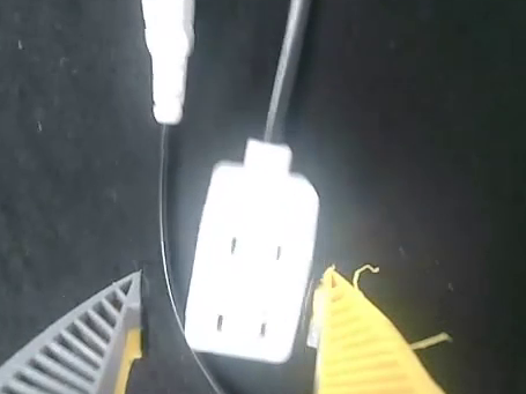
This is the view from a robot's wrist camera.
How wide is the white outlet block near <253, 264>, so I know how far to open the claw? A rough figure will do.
29 mm
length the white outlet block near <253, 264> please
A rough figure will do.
56 mm
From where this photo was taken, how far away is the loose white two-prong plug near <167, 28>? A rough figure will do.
121 mm
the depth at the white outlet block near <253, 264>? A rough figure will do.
130 mm
